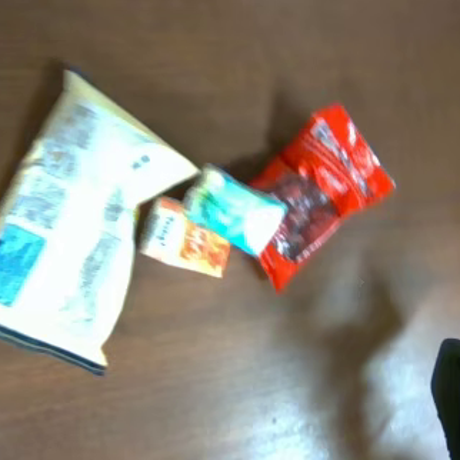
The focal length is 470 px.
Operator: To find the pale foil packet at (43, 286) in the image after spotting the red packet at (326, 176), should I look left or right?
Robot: left
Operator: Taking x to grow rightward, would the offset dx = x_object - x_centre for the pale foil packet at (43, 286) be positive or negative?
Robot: negative
